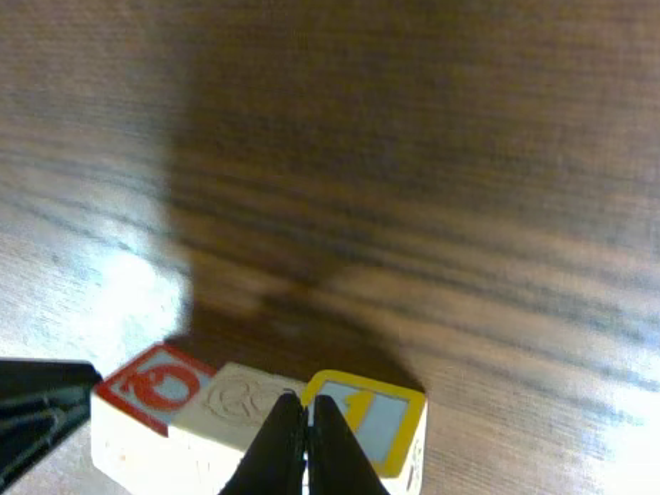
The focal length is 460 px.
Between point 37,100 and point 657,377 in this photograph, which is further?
point 37,100

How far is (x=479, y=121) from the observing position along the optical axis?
93 millimetres

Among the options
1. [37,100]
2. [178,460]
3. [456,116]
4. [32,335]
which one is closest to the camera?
[456,116]

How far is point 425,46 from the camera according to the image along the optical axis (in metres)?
0.09

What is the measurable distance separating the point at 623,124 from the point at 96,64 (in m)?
0.13

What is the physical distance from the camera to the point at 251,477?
0.199 feet

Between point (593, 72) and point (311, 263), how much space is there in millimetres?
72

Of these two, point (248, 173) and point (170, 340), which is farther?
point (170, 340)

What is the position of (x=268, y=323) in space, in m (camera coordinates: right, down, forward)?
(-0.018, 0.022, 0.132)

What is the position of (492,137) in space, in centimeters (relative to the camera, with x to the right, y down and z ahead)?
(3.2, -2.2, 9.3)

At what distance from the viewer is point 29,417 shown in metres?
0.12

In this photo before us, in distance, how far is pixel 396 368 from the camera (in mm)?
119

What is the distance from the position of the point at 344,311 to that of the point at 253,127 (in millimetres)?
52

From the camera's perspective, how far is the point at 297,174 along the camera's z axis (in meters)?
0.11

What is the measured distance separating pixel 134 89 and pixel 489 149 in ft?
0.31

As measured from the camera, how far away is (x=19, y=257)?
172 mm

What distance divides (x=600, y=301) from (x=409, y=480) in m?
0.06

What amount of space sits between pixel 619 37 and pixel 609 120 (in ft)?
0.04

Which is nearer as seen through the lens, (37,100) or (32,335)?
(37,100)

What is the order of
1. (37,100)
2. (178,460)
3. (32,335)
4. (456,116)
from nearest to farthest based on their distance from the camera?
1. (456,116)
2. (178,460)
3. (37,100)
4. (32,335)

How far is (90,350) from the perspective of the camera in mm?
172

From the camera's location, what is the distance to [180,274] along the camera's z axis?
0.458 ft

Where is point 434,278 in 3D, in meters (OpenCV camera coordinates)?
(0.024, 0.007, 0.107)
